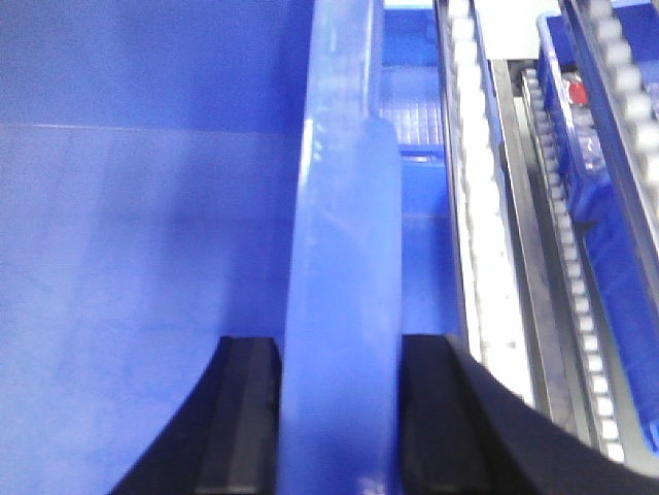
> For this image, is the shiny stainless-steel roller rack near x=494, y=206 less than 0.9 m away from the camera? Yes or no?
Yes
> What distance is the surface at x=229, y=410 from the camera at? Answer in a sentence.
In camera coordinates, the surface at x=229, y=410 has a depth of 0.088 m.
> what is distance of the surface at x=257, y=420 to the camera
Answer in a sentence.
The picture puts the surface at x=257, y=420 at a depth of 0.086 m.
> hey which is further back, the surface at x=178, y=140 or the surface at x=386, y=458
Answer in a sentence.
Comparing the surface at x=386, y=458 and the surface at x=178, y=140, the more distant object is the surface at x=178, y=140.
> How far away from the viewer does the surface at x=394, y=255 sit? Answer in a sentence.
The distance between the lens and the surface at x=394, y=255 is 0.098 m.
> The surface at x=163, y=342 is further than the surface at x=354, y=296 by how much? Answer in a sentence.
The surface at x=163, y=342 sits deeper in the scene than the surface at x=354, y=296, by 0.171 m.
> Could you tell me how far apart the shiny stainless-steel roller rack near x=494, y=206 and the surface at x=257, y=420 really are? Answer in a sentence.
The shiny stainless-steel roller rack near x=494, y=206 and the surface at x=257, y=420 are 0.359 m apart.
